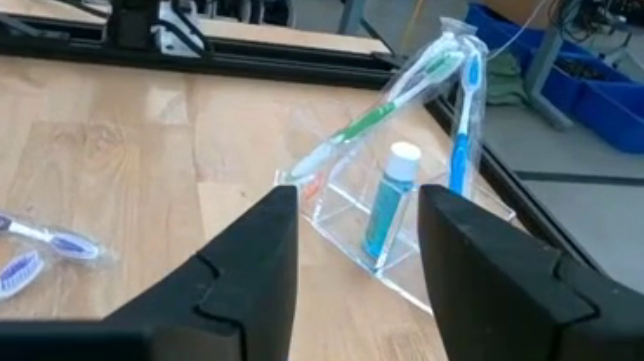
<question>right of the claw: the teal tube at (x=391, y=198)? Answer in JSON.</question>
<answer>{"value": true}</answer>
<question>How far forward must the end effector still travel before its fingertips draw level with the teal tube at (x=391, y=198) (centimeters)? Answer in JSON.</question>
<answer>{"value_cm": 26.0}</answer>
